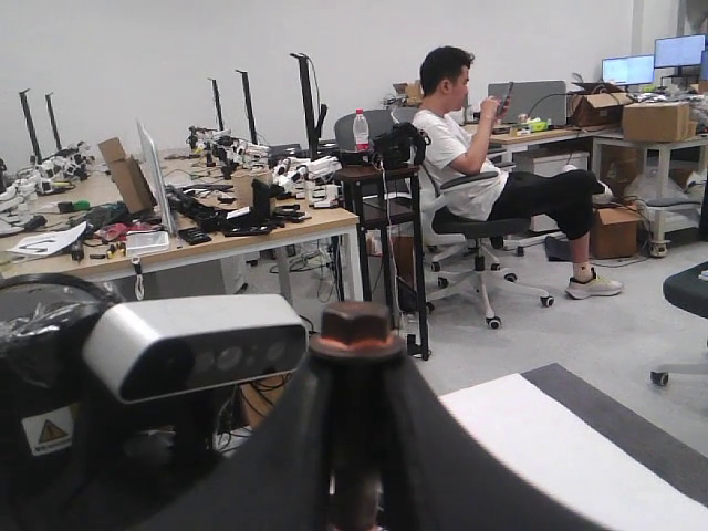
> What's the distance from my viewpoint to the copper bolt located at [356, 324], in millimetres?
109 mm
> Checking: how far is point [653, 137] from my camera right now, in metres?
3.079 m
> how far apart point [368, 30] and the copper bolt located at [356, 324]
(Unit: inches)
185.6 in
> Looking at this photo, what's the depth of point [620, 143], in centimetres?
329.0 cm
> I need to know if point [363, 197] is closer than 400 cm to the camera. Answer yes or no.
yes
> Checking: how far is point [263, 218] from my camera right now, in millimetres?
1856 mm
